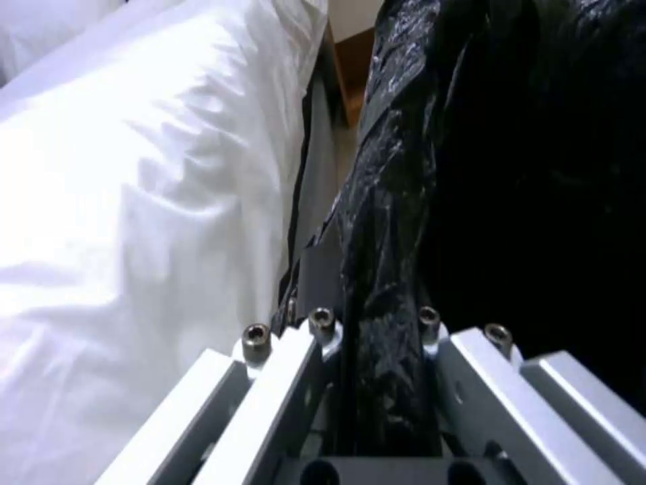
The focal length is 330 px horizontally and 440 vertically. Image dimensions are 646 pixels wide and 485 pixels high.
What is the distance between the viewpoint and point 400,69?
0.125 m

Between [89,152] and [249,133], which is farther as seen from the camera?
[249,133]

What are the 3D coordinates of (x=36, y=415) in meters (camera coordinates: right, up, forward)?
(-0.128, -0.059, 0.148)

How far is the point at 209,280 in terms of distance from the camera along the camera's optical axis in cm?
26.9

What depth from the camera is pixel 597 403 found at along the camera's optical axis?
2.69 inches

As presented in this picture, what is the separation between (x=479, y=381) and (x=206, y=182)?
0.283m

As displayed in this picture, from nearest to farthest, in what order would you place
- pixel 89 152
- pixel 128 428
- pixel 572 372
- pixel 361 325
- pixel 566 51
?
pixel 572 372, pixel 361 325, pixel 566 51, pixel 128 428, pixel 89 152

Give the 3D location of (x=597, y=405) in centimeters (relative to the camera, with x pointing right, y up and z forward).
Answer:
(5.8, -2.6, 6.8)

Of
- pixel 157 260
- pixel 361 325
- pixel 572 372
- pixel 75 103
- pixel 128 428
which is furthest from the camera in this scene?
pixel 75 103

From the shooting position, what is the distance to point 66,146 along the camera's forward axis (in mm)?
271

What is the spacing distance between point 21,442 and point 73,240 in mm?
84

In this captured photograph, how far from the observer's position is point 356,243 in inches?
4.17

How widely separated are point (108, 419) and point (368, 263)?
0.499ft

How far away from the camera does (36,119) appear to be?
378 mm

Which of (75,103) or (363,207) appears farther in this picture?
(75,103)

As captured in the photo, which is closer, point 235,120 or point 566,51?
point 566,51

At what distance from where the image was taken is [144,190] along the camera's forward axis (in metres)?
0.242

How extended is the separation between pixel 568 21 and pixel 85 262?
0.261 m

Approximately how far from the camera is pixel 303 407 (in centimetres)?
8.3

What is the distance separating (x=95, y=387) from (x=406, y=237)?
0.540 ft

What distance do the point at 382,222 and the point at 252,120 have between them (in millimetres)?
352

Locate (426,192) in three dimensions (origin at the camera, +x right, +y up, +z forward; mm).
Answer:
(35, 12, 110)

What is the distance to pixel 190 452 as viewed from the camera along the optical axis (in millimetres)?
69
